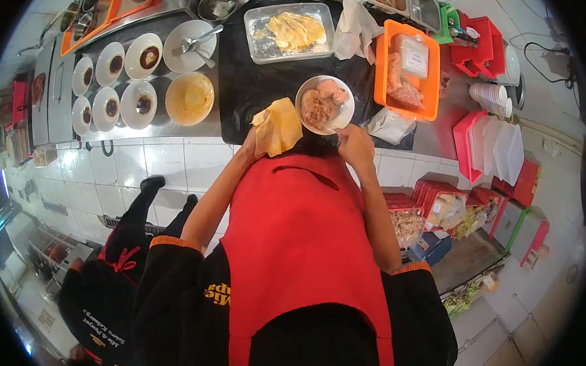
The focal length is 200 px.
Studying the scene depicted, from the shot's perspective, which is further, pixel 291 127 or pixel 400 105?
pixel 400 105

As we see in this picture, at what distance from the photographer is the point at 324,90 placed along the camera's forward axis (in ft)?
1.70

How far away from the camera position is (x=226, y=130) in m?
0.58

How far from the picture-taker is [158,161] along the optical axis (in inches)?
55.05

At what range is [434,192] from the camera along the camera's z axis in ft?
5.17

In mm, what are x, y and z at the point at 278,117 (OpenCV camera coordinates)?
(-36, -170, 506)

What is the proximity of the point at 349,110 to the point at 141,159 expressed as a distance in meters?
1.67

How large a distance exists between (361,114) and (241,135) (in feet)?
1.27

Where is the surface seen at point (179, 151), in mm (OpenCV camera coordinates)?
(-877, -246, 1386)

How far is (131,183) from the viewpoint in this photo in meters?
1.41

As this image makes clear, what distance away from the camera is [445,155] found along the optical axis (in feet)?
2.28

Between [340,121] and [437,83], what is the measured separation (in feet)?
1.26

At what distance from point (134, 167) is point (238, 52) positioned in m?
1.56

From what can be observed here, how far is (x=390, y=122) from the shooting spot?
0.54 metres

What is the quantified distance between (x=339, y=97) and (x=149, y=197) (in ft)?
4.63

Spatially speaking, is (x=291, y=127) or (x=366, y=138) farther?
(x=291, y=127)

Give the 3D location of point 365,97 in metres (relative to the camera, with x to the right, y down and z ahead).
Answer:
(0.233, -0.273, 0.578)

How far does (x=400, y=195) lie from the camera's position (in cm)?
176.2

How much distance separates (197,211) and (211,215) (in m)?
0.04

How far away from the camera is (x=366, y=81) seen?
0.56 metres

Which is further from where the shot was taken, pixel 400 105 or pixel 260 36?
pixel 400 105
